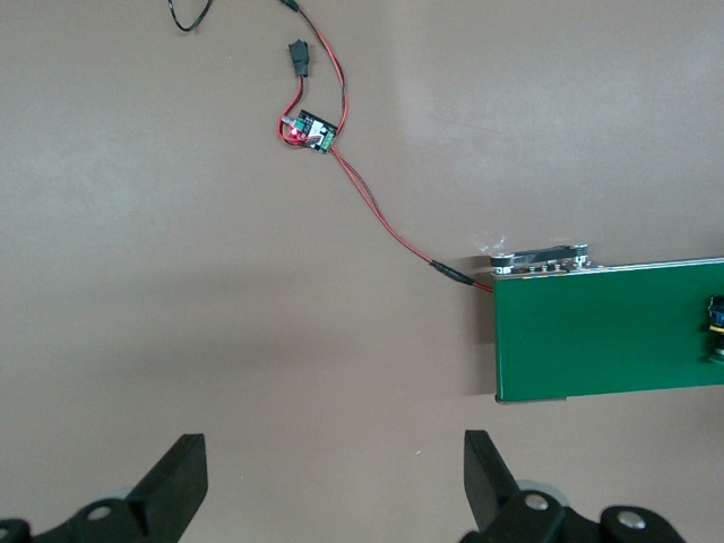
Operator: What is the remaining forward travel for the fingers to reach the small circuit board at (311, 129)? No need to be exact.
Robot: around 0.38 m
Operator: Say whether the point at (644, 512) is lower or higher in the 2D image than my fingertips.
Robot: lower
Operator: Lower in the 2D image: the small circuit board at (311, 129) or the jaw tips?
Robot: the jaw tips
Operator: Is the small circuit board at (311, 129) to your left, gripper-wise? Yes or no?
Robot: yes
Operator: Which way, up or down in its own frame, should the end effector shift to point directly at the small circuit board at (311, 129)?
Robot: up
